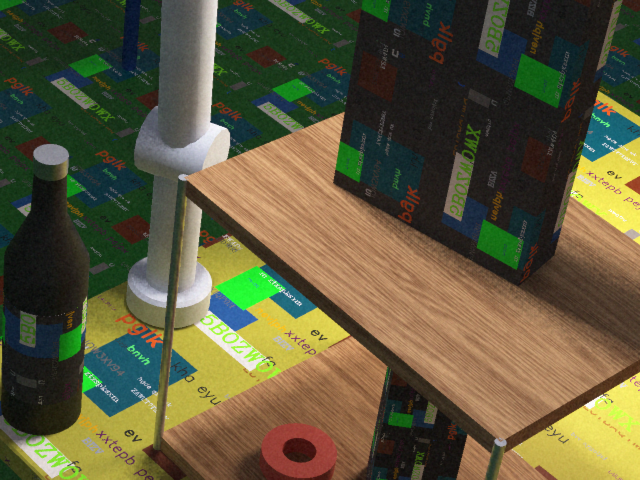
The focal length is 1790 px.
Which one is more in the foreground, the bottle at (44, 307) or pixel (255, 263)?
bottle at (44, 307)
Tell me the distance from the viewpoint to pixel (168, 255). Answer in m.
1.78
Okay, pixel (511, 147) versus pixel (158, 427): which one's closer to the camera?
pixel (511, 147)
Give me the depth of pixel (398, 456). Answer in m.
1.57
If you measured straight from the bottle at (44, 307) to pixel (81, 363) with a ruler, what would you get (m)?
0.10
